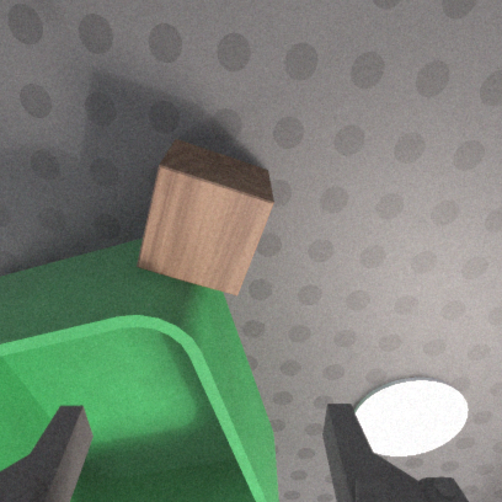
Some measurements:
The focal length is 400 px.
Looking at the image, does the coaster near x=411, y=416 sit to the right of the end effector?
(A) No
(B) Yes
(B)
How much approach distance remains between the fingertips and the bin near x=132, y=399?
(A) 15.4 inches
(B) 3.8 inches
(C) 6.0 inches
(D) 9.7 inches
(C)
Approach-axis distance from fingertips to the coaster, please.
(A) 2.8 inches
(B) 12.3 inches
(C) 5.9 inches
(C)
